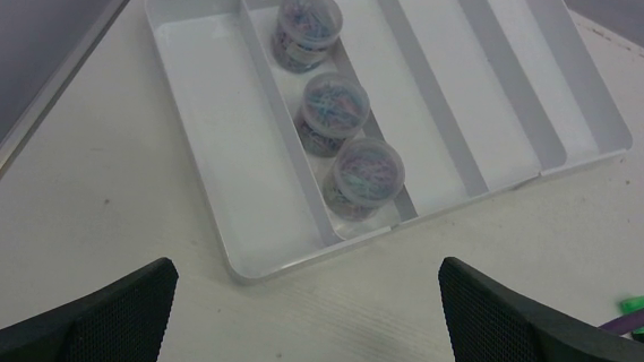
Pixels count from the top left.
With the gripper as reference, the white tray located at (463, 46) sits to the right.
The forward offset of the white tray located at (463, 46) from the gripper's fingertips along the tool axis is 391 mm.
